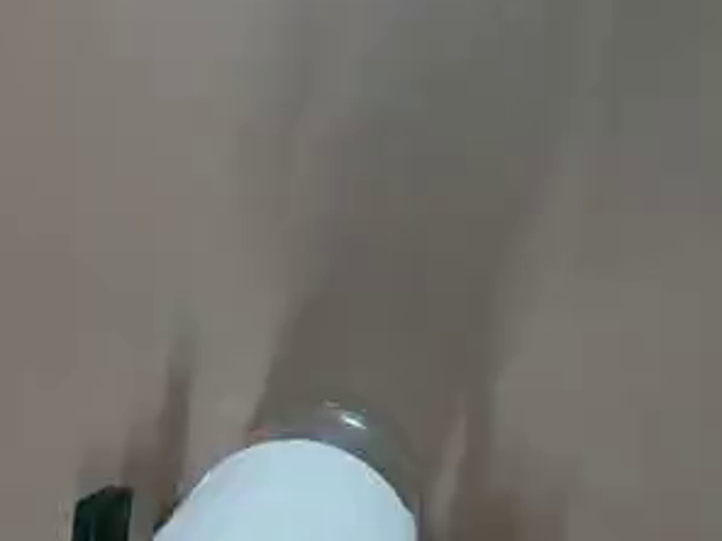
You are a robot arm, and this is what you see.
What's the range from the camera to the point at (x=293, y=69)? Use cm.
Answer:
around 29.1 cm
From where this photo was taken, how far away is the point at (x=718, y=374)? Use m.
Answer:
around 0.287 m
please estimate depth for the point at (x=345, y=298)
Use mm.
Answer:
around 292 mm
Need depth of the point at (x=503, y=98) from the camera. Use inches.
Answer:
around 11.3 in
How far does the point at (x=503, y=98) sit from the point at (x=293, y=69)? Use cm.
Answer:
around 6.3 cm
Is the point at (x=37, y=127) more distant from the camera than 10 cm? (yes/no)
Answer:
yes
